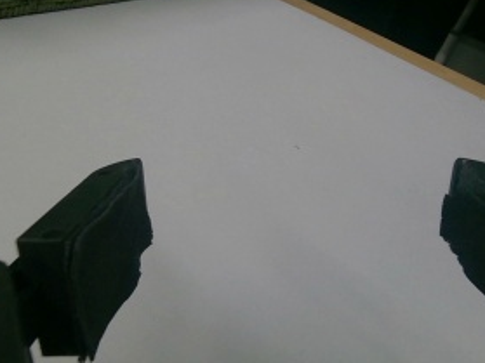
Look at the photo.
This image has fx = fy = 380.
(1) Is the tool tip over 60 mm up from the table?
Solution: yes
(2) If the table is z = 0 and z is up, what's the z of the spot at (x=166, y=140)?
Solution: approximately 0 mm
